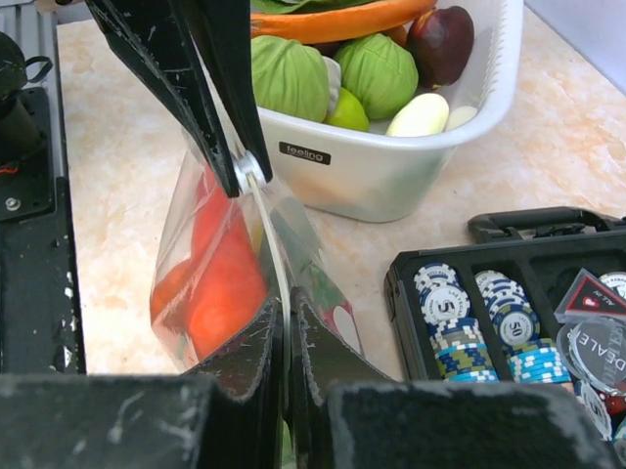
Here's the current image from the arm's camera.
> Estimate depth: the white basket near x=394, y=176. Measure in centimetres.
35.4 cm
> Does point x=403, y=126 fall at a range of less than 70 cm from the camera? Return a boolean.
true
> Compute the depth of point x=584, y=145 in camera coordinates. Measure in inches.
20.5 in
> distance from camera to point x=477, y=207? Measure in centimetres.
46.1 cm
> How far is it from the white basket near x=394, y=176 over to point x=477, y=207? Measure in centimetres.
15.5 cm
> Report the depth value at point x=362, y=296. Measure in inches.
15.7 in
